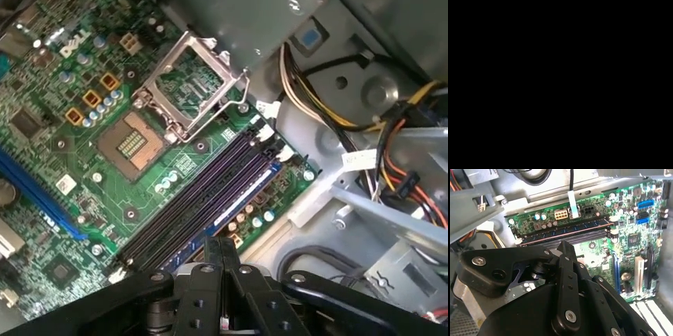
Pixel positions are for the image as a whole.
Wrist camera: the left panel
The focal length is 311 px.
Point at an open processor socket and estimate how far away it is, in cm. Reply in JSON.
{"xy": [135, 142], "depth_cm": 23.3}
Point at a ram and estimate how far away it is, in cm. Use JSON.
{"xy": [222, 216], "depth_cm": 21.5}
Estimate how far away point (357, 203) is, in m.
0.195
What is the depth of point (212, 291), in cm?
9.6
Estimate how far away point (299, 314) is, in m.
0.100
